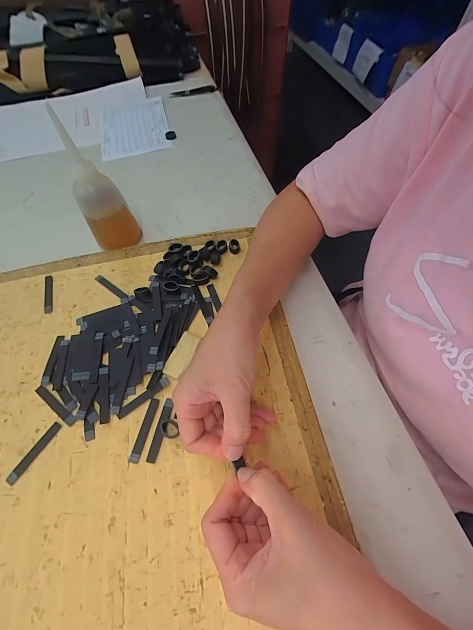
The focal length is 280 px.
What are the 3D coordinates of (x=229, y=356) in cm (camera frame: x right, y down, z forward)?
(-0.5, 3.4, 23.0)

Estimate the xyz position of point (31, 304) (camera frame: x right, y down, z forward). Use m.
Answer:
(-0.265, -0.013, 0.363)

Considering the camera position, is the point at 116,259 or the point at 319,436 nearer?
the point at 319,436

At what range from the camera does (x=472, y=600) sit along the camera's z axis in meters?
0.216

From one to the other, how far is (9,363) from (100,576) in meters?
0.238

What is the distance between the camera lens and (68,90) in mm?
674

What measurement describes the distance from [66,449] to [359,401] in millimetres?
298

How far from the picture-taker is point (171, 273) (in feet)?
1.188

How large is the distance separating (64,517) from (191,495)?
0.112m

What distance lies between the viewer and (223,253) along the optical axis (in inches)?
15.22

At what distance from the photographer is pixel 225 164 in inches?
20.57

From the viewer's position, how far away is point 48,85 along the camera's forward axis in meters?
0.669

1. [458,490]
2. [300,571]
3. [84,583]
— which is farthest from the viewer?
[458,490]

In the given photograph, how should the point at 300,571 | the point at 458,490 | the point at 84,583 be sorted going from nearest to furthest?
the point at 300,571 < the point at 84,583 < the point at 458,490

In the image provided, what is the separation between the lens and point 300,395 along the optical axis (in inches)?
11.39

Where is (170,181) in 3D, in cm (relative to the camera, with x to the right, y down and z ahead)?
(-11.9, -24.1, 50.8)

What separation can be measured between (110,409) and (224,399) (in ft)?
0.469

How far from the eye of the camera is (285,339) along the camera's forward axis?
0.322 meters

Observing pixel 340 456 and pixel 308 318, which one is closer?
pixel 340 456

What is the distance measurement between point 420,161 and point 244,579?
327 millimetres

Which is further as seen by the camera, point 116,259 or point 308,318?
point 116,259

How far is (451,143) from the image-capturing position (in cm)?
21.0

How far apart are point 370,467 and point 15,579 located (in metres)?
0.315
